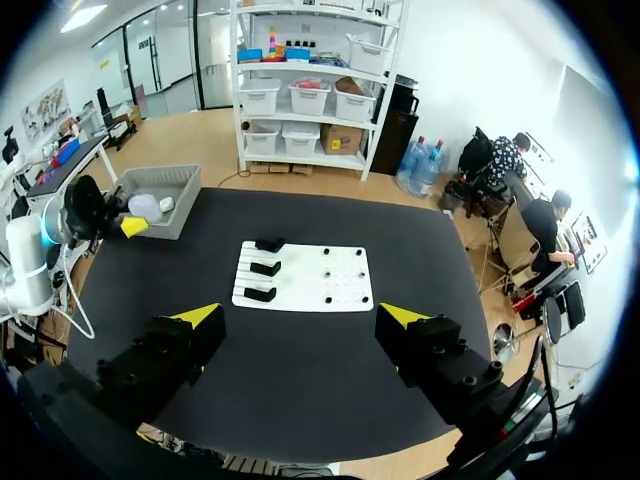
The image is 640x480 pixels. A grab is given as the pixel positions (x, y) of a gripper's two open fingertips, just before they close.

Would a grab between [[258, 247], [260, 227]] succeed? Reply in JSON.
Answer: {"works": false, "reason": "finger_hits_object"}

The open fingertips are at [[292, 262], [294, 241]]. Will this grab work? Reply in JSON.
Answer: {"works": false, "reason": "misses"}

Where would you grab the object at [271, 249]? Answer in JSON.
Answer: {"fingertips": [[271, 239], [271, 261]]}

